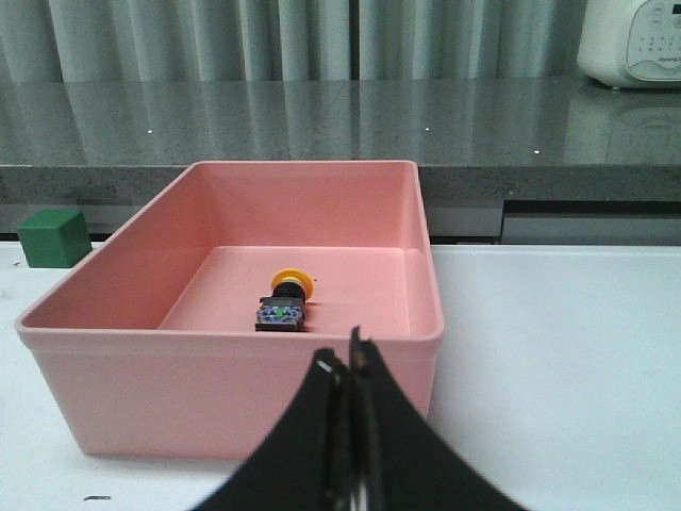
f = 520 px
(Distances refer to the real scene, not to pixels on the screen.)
- Estimate the distance that separates point x=491, y=330 and point x=234, y=346.
- 9.9 inches
- depth of point x=311, y=25
- 45.4 inches
- How far would I have to move to get from point x=526, y=355 to point x=354, y=283 in a straight line?
- 6.9 inches
- Pick the nearer of point x=45, y=66 and point x=354, y=283.
- point x=354, y=283
- Distance of point x=311, y=25 relative to point x=45, y=66?
- 25.3 inches
- is the camera less than 5 inches away from point x=234, y=346
Write 1 for yes and 0 for no.
- 0
